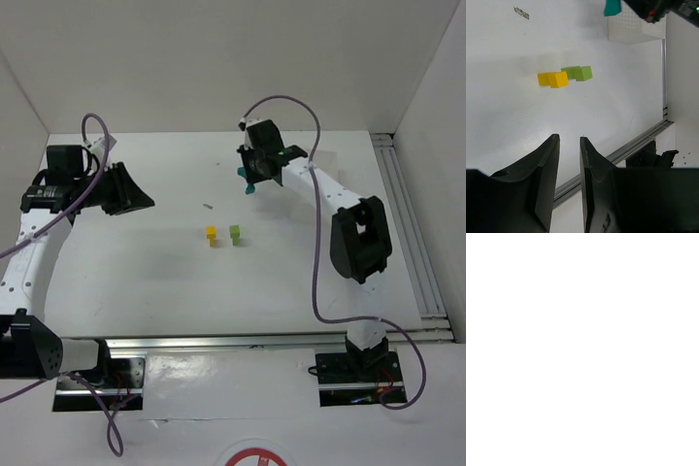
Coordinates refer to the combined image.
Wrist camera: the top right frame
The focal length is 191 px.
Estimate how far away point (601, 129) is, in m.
0.542
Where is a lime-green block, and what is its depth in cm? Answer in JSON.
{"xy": [578, 73], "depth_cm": 37.9}
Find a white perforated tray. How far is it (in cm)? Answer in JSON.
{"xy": [629, 29], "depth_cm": 45.9}
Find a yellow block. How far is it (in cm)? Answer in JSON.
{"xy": [553, 79], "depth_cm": 34.1}
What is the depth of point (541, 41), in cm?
38.5
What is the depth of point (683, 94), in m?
0.794
